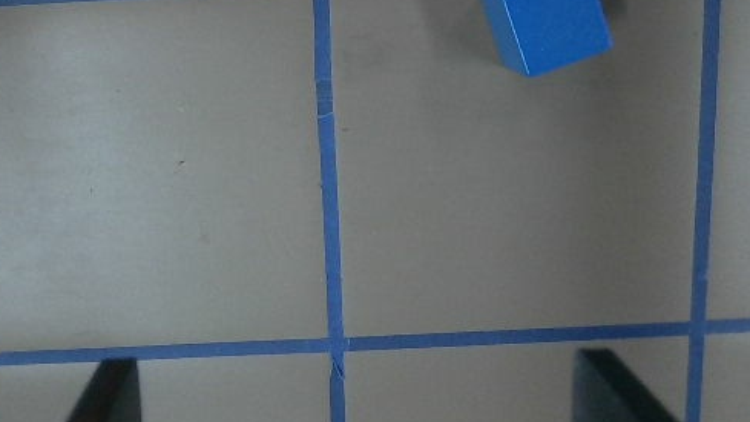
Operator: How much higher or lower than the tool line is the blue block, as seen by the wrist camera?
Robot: 88 mm up
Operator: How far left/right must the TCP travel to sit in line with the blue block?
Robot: 122 mm to the right
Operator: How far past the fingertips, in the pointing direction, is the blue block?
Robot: 235 mm
